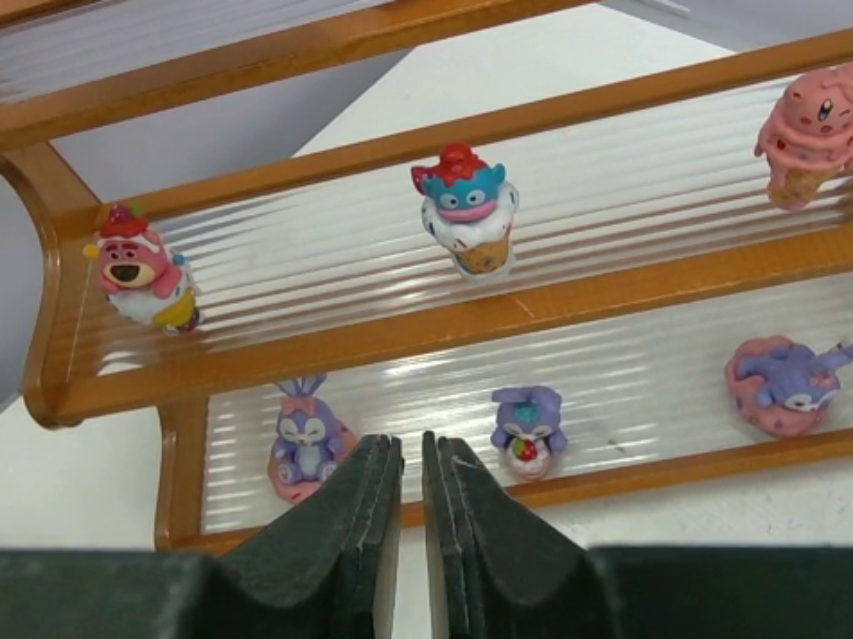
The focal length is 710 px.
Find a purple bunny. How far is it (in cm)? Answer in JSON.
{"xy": [803, 385], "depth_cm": 38.6}
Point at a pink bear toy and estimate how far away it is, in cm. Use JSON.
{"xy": [810, 133], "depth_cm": 28.2}
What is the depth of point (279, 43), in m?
0.248
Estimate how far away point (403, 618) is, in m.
0.419
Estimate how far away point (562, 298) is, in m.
0.325
